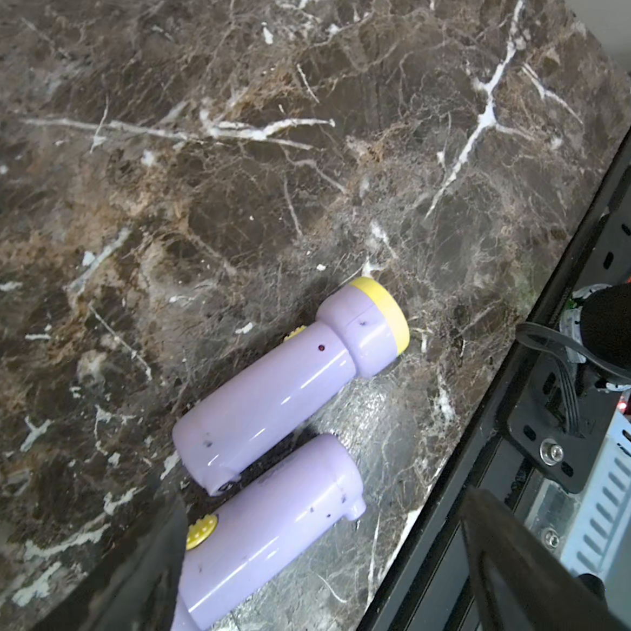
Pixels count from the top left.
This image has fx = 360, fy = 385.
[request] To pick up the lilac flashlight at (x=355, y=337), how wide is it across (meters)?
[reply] ~0.035m
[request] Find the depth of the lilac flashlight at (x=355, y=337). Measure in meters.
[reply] ~0.176m
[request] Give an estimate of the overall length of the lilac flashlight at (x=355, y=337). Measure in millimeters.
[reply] ~119mm
